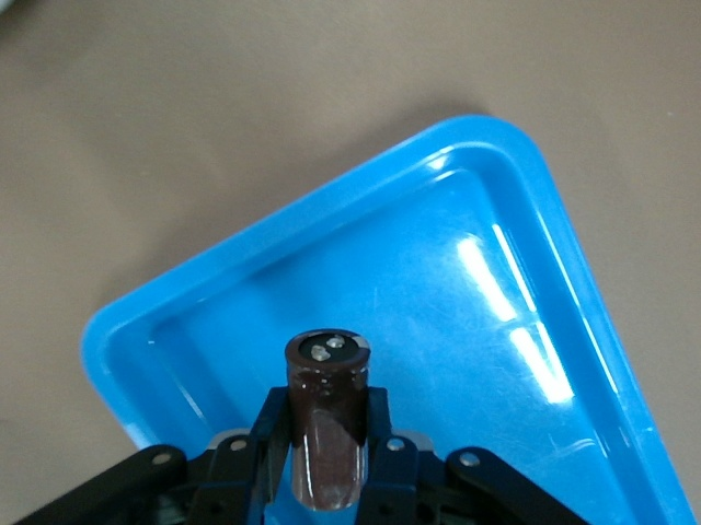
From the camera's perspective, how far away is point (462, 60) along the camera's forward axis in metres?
0.207

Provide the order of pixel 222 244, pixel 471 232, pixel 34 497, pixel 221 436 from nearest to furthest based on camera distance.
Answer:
pixel 221 436 < pixel 222 244 < pixel 471 232 < pixel 34 497

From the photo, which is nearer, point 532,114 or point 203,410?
point 532,114

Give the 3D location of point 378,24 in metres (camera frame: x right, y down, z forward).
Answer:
(0.012, -0.119, 0.206)

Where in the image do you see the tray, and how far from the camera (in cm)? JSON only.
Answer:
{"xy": [472, 296], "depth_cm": 23.7}

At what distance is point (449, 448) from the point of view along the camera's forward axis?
26.2 cm

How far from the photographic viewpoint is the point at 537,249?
208 mm

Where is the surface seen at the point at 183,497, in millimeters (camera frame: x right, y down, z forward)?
(-43, 58, 106)

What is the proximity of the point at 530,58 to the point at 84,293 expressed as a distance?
280 mm

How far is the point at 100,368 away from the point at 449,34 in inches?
9.95

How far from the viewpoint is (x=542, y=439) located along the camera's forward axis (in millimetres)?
256

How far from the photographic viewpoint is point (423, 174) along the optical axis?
0.204 metres

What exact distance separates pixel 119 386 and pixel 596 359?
10.01 inches

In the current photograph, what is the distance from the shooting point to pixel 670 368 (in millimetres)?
241

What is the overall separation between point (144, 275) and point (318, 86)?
0.482 feet

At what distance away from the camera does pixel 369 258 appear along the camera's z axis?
0.769ft

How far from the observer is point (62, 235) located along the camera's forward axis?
0.246m

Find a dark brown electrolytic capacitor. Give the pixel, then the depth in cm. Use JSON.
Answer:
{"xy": [325, 422], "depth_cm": 14.7}

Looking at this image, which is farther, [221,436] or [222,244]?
[222,244]
